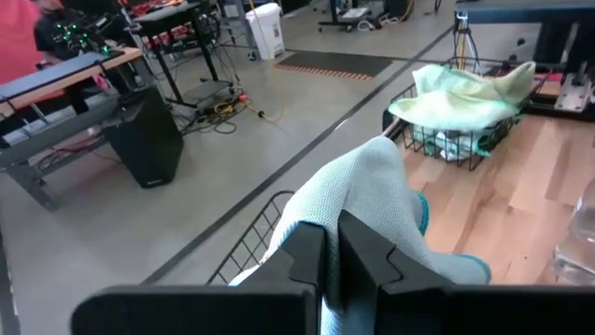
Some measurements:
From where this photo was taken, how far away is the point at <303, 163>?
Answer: roughly 2.18 metres
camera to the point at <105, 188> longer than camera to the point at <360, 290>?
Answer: yes
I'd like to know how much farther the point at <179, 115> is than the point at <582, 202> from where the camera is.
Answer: roughly 2.79 metres
